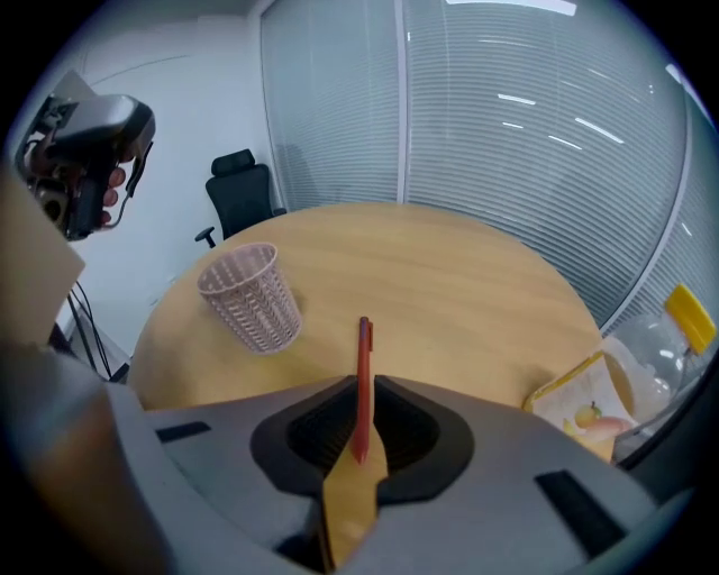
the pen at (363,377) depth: 0.15 m
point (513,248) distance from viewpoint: 0.37 m
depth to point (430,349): 0.18 m
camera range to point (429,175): 0.58 m
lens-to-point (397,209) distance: 0.61 m
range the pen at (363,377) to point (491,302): 0.22 m
